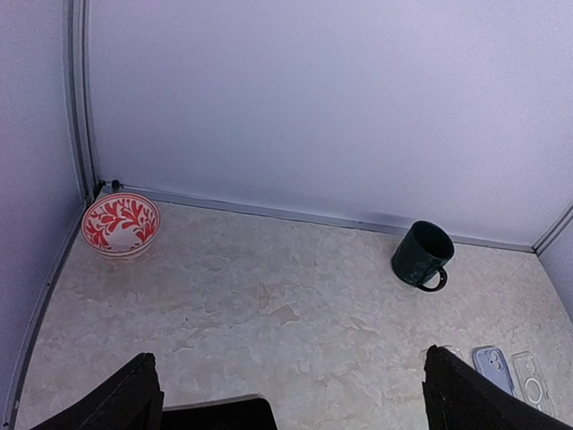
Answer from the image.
How far does the TCP still need to travel forward to reach the level of the mug?
(A) 38 mm
(B) 162 mm
(C) 336 mm
(D) 78 mm
Answer: (C)
Please say whether the mug lies to the right of the robot's hand.
(A) Yes
(B) No
Answer: (A)
